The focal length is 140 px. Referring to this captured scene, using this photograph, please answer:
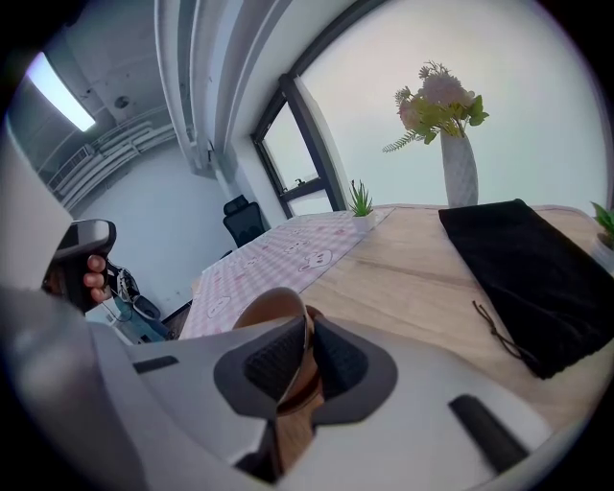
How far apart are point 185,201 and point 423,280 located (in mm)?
3071

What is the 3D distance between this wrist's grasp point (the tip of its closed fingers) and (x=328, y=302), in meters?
0.130

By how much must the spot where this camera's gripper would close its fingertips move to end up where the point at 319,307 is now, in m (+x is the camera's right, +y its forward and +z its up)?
(0.022, 0.116, -0.049)

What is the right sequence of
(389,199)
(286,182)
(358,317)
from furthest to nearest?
(286,182) → (389,199) → (358,317)

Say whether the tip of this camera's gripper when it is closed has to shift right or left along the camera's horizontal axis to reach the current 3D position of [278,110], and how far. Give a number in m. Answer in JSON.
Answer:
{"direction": "left", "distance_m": 0.276}

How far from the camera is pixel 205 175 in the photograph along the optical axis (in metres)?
2.126

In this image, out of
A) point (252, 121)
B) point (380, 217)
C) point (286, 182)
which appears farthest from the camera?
point (286, 182)

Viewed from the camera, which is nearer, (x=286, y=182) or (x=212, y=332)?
(x=212, y=332)

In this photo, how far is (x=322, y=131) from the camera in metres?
0.906

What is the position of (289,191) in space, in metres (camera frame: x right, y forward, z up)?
(-0.255, 1.658, 0.634)

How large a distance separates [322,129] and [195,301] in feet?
4.133

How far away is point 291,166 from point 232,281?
4.527ft

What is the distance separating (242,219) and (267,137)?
1039 millimetres

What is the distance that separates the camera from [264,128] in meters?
1.262

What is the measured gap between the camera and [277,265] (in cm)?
42.8

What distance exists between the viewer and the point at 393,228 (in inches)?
13.42

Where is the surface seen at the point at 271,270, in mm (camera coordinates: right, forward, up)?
(-112, 409, -77)

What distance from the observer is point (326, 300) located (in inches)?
9.04

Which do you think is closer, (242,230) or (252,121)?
(252,121)

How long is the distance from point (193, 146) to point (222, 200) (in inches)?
43.35

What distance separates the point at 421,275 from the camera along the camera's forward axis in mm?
186

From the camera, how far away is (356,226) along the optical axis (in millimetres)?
397

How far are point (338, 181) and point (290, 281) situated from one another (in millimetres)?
962

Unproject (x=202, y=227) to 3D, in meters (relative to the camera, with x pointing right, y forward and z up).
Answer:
(-1.916, 2.223, 0.295)

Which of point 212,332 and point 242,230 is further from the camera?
point 242,230

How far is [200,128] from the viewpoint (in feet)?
3.568

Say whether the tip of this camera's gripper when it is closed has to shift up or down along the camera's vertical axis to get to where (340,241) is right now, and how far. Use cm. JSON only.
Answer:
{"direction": "up", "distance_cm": 6.2}
